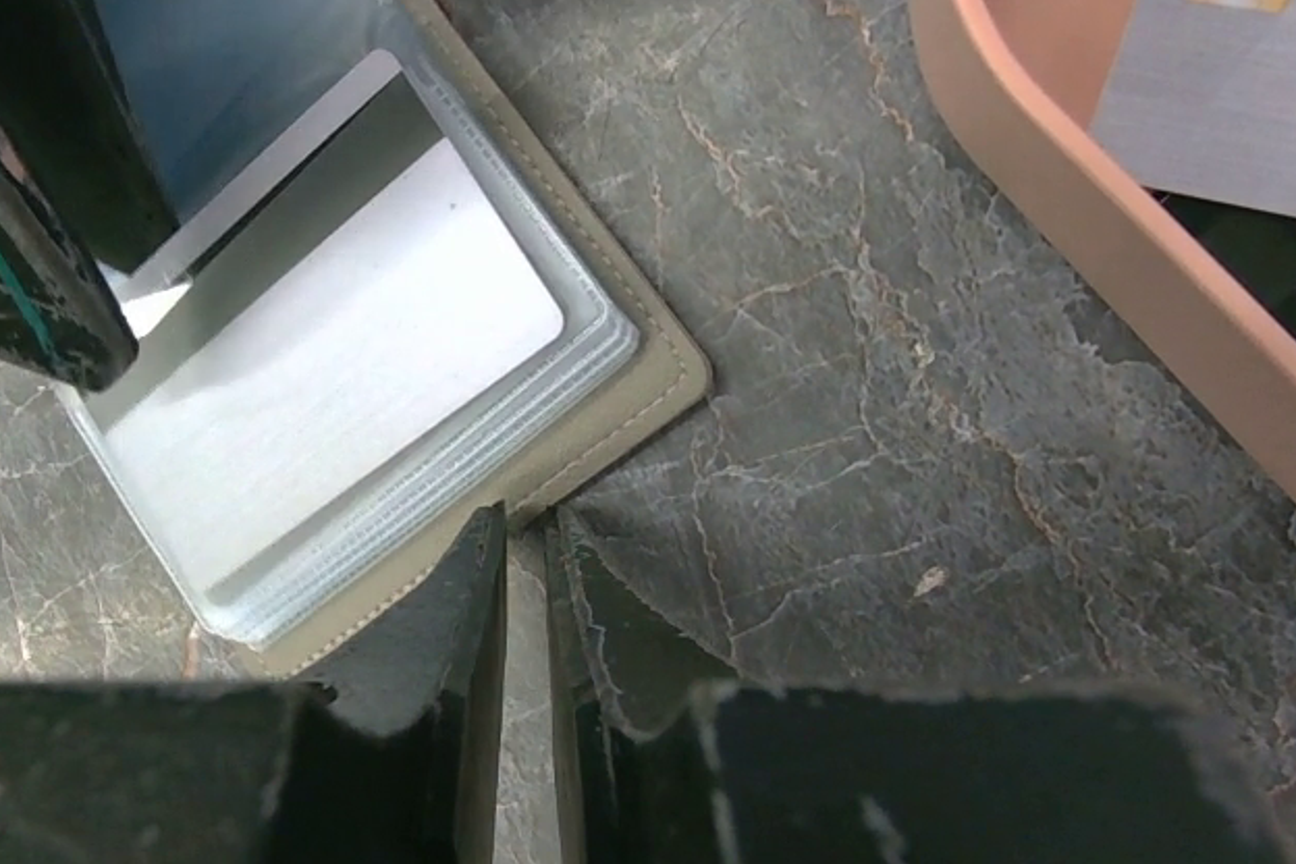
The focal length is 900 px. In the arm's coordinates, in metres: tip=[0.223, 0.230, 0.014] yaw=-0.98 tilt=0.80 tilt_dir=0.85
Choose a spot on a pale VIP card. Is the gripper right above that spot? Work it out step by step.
Pale VIP card: pixel (1261, 77)
Where the gripper would land: (534, 514)
Gap right in the image ≈ 0.096 m
Gap up in the image ≈ 0.063 m
Image right, in the arm's axes = (cos(yaw), sin(yaw)) = (cos(-0.98), sin(-0.98)) = (0.557, -0.830)
Image up, in the arm's axes = (-sin(yaw), cos(yaw)) = (0.830, 0.557)
Move = gap right × image right + gap up × image up = 0.096 × (0.557, -0.830) + 0.063 × (0.830, 0.557) = (0.106, -0.045) m
Goal = tip + move = (0.223, 0.230) + (0.106, -0.045) = (0.329, 0.185) m
Distance to move = √(0.106² + (-0.045)²) = 0.115 m
Lined up (within 0.02 m)? 0.115 ≥ 0.02, so no
